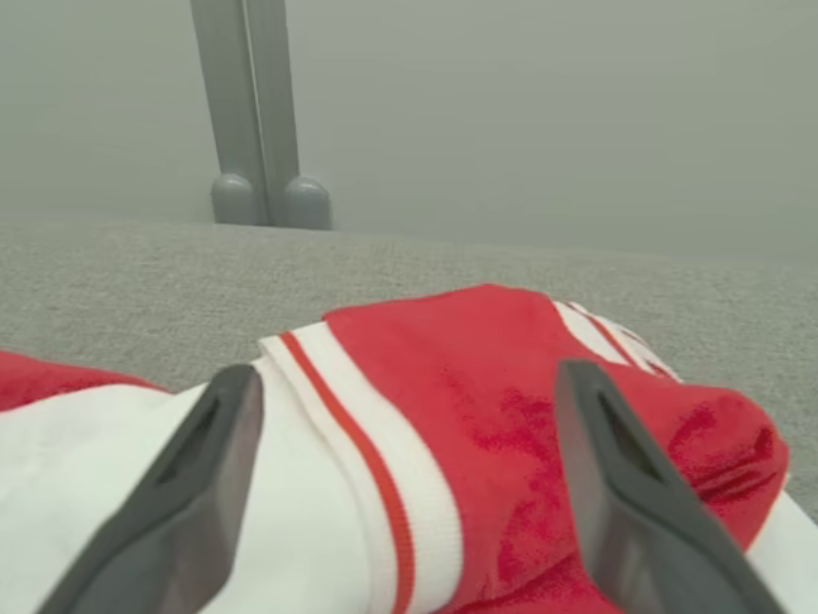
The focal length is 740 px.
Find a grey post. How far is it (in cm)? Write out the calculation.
Location: (236, 12)
Edge pixels: (192, 14), (285, 1)
Size in pixels = √((285 - 192)² + (14 - 1)²) = 94 px
Physical size ≈ 7.4 cm
Depth = focal length × physical size / size in pixels = 740 × 7.4 / 94 = 58.3 cm
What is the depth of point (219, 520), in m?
0.09
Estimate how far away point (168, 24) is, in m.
0.58
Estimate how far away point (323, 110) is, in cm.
60.2
